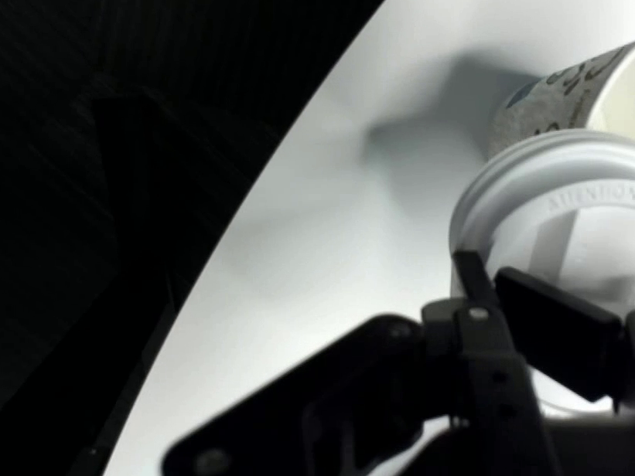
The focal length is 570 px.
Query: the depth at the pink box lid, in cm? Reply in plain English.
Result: This image doesn't seem to have a pink box lid in it.
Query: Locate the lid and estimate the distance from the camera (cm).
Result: [624, 248], 14.9 centimetres
